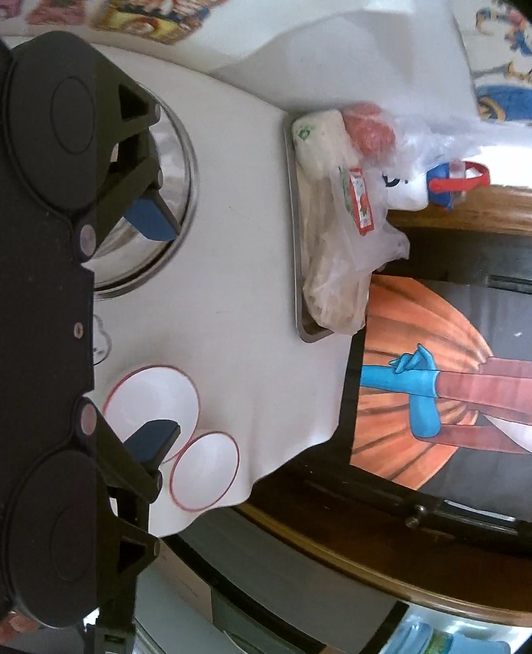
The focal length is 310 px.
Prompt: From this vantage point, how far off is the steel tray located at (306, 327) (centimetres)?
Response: Approx. 39.8 cm

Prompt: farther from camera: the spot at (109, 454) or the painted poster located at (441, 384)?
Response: The painted poster located at (441, 384)

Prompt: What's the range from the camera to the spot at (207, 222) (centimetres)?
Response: Approx. 27.2 cm

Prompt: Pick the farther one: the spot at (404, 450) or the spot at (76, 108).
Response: The spot at (404, 450)

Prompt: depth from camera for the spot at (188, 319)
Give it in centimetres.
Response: Approx. 27.7 cm

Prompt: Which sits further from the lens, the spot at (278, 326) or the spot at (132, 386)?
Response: The spot at (278, 326)

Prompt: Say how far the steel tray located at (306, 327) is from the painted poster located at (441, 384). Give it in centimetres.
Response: Approx. 49.4 cm

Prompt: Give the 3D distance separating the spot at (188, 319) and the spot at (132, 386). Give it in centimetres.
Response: Approx. 7.9 cm

